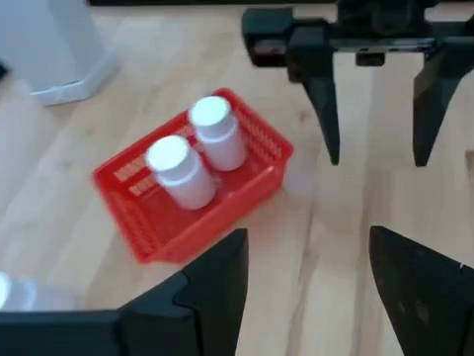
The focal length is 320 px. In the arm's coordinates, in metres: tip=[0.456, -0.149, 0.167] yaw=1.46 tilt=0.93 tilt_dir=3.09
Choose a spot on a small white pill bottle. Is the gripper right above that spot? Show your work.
Small white pill bottle: at (174, 162)
Where the gripper would land: (307, 322)
Gap right in the image ≈ -0.103 m
Gap up in the image ≈ 0.109 m
Image right, in the arm's axes = (cos(yaw), sin(yaw)) = (cos(1.46), sin(1.46)) = (0.111, 0.994)
Image up, in the arm's axes = (-sin(yaw), cos(yaw)) = (-0.994, 0.111)
Move = gap right · image right + gap up · image up = -0.103 · (0.111, 0.994) + 0.109 · (-0.994, 0.111) = (-0.120, -0.090) m
Target = tip + move = (0.456, -0.149) + (-0.120, -0.090) = (0.336, -0.239) m
Distance to move = √((-0.120)² + (-0.090)²) = 0.150 m
Lined up (within 0.02 m)? 0.150 ≥ 0.02, so no
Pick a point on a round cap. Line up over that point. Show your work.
Round cap: at (211, 119)
Where the gripper would land: (307, 322)
Gap right in the image ≈ -0.076 m
Gap up in the image ≈ 0.152 m
Image right, in the arm's axes = (cos(yaw), sin(yaw)) = (cos(1.46), sin(1.46)) = (0.111, 0.994)
Image up, in the arm's axes = (-sin(yaw), cos(yaw)) = (-0.994, 0.111)
Move = gap right · image right + gap up · image up = -0.076 · (0.111, 0.994) + 0.152 · (-0.994, 0.111) = (-0.160, -0.059) m
Target = tip + move = (0.456, -0.149) + (-0.160, -0.059) = (0.296, -0.208) m
Distance to move = √((-0.160)² + (-0.059)²) = 0.171 m
Lined up before the move (within 0.02 m)? 0.171 ≥ 0.02, so no
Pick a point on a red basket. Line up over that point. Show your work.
Red basket: at (159, 218)
Where the gripper would land: (307, 322)
Gap right in the image ≈ -0.140 m
Gap up in the image ≈ 0.096 m
Image right, in the arm's axes = (cos(yaw), sin(yaw)) = (cos(1.46), sin(1.46)) = (0.111, 0.994)
Image up, in the arm's axes = (-sin(yaw), cos(yaw)) = (-0.994, 0.111)
Move = gap right · image right + gap up · image up = -0.140 · (0.111, 0.994) + 0.096 · (-0.994, 0.111) = (-0.111, -0.129) m
Target = tip + move = (0.456, -0.149) + (-0.111, -0.129) = (0.345, -0.278) m
Distance to move = √((-0.111)² + (-0.129)²) = 0.170 m
Lined up before the move (within 0.02 m)? 0.170 ≥ 0.02, so no
